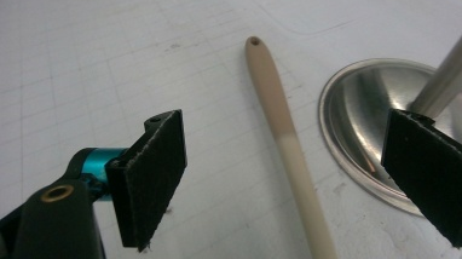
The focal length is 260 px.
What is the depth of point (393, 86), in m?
0.216
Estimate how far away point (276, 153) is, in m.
0.189
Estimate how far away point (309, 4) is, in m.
0.309
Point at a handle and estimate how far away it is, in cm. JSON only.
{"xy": [275, 109], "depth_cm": 20.3}
